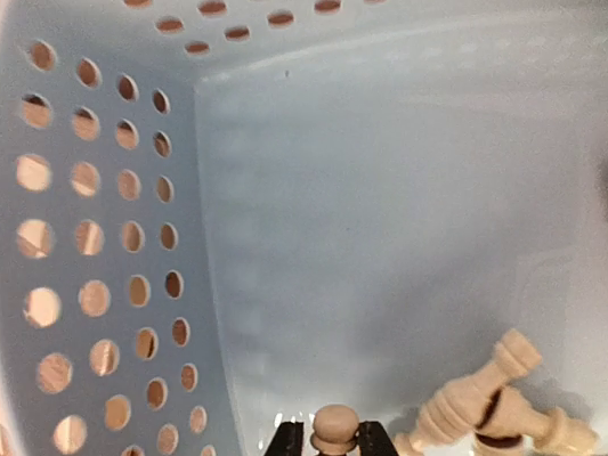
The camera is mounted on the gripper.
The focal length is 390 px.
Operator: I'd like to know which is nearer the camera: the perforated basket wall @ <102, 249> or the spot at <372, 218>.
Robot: The perforated basket wall @ <102, 249>, by the look of it.
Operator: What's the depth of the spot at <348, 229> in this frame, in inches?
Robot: 4.7 in, roughly.
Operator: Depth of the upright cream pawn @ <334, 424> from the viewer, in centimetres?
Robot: The camera is 8.0 cm from the upright cream pawn @ <334, 424>.
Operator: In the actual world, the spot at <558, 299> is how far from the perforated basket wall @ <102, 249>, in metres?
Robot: Around 0.129 m, point to point.
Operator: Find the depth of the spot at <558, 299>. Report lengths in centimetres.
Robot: Somewhere near 9.7 cm.
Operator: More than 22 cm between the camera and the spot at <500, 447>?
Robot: No.
